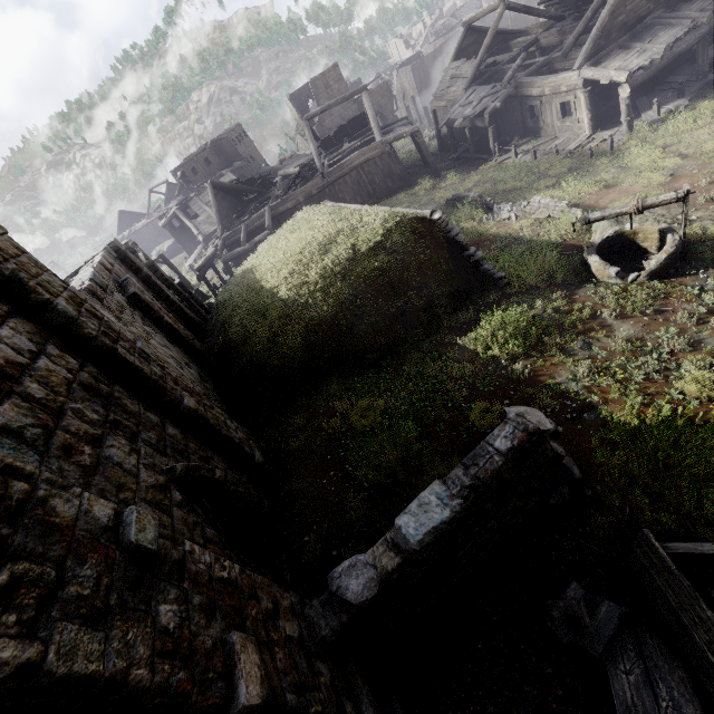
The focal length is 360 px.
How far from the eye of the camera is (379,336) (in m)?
10.2

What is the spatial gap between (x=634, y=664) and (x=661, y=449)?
2945mm

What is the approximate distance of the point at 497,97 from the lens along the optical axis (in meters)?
23.0

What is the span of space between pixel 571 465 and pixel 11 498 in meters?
6.53

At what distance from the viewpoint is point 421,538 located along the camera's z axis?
161 inches

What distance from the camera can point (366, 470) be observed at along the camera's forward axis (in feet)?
23.9

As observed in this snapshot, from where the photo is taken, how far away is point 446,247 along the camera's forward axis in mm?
10547

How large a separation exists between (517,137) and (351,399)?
24.0 meters

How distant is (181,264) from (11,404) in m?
49.7

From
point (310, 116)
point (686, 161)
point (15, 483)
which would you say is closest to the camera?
point (15, 483)

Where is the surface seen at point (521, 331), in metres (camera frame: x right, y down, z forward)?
(4.03, -0.61, 8.74)

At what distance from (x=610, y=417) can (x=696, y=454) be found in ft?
4.45

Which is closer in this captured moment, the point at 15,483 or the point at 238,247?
the point at 15,483

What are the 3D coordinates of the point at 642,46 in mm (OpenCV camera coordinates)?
(13548, -14768, 16969)

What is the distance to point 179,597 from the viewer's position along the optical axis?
271 centimetres

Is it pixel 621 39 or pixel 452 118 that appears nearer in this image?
pixel 621 39

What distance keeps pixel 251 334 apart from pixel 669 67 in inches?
1050

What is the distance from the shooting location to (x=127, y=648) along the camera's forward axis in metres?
2.07

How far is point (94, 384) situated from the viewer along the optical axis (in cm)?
482

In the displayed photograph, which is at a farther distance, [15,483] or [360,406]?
[360,406]

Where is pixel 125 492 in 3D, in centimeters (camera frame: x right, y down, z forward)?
(-235, 138, 363)

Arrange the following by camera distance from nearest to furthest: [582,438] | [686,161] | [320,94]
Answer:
[582,438]
[686,161]
[320,94]

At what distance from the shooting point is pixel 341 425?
8133mm
